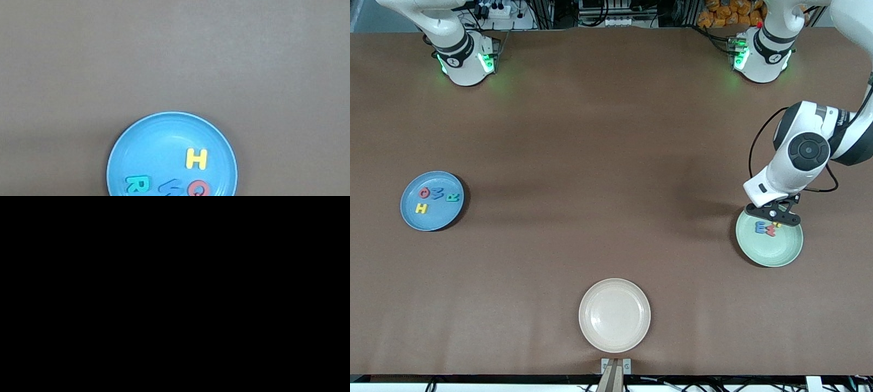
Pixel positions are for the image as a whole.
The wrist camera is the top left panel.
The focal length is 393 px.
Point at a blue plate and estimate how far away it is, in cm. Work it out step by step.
Pixel: (155, 144)
Opposite edges: (106, 175), (238, 175)
Apparent span = 238 - 106 = 132 px
Actual span ≈ 19.9 cm
Distance = focal length * actual span / apparent span = 393 * 19.9 / 132 = 59.2 cm
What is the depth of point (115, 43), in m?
0.593
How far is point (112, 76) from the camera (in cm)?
59.9
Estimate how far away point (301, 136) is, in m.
0.607
